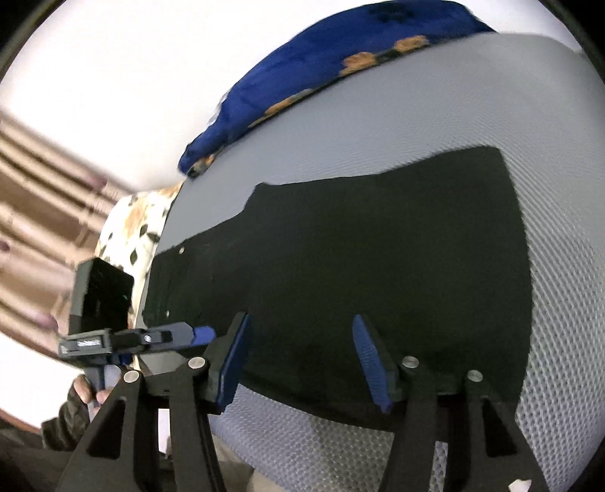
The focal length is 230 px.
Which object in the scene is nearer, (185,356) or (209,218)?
(185,356)

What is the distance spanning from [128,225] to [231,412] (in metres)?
0.779

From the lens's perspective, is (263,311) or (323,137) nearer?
(263,311)

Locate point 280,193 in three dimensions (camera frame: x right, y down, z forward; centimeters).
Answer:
(-2.7, -7.9, 28.3)

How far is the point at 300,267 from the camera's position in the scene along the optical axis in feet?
0.728

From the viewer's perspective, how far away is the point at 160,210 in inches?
26.70

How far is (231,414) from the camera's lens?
8.08 inches

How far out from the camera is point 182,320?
31.6 centimetres

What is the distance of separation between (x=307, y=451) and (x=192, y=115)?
2.533 feet

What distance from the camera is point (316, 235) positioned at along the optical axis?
0.735 feet

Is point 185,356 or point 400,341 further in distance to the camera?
point 185,356

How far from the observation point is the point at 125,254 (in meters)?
0.634

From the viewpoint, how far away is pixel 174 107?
1.667 feet

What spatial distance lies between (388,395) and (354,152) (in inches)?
9.63

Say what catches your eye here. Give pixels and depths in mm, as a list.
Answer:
- blue blanket (303, 86): 351 mm
- grey bed (377, 113): 244 mm
- pants (377, 257): 175 mm

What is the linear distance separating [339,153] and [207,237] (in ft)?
0.809

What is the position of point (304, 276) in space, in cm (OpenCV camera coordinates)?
(0.2, 1.8, 21.5)

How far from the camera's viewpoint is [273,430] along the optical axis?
0.553 feet
